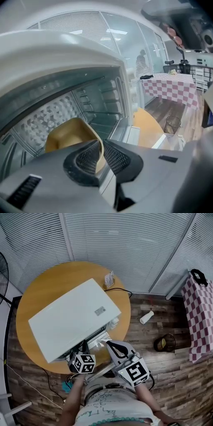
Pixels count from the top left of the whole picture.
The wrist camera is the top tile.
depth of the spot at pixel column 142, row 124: 262 mm
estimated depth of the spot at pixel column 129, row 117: 221 mm
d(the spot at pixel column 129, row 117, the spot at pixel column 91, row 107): 170 mm
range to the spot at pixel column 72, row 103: 281 mm
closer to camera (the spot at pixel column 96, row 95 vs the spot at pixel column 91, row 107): the spot at pixel column 96, row 95
